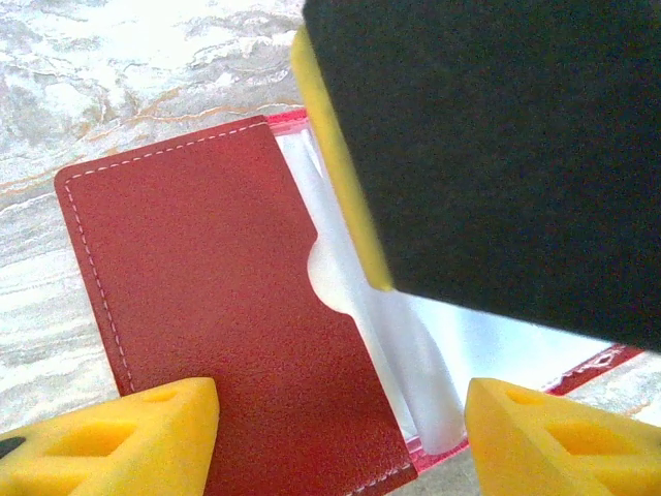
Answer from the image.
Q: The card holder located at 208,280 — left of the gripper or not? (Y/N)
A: Y
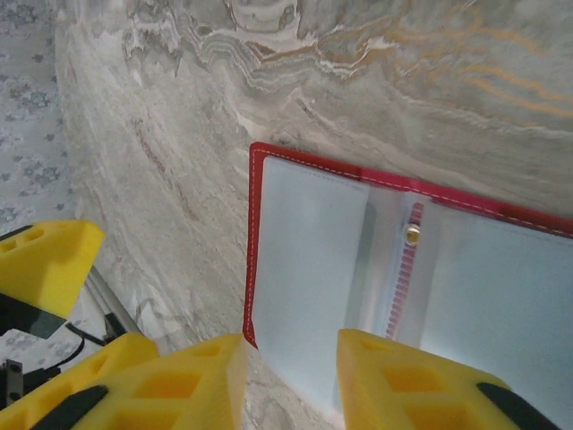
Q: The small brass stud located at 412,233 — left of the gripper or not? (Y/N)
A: N
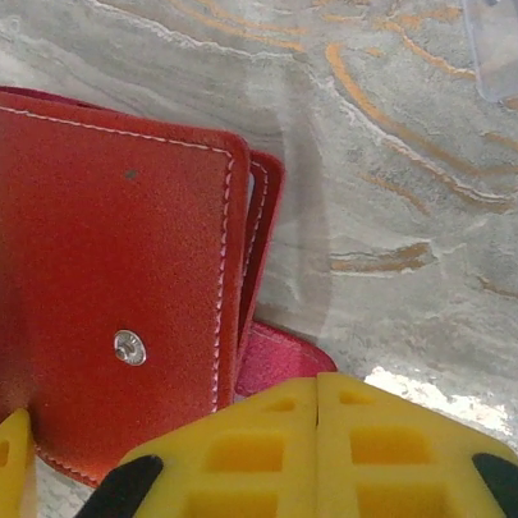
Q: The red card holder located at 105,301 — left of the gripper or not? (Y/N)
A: Y
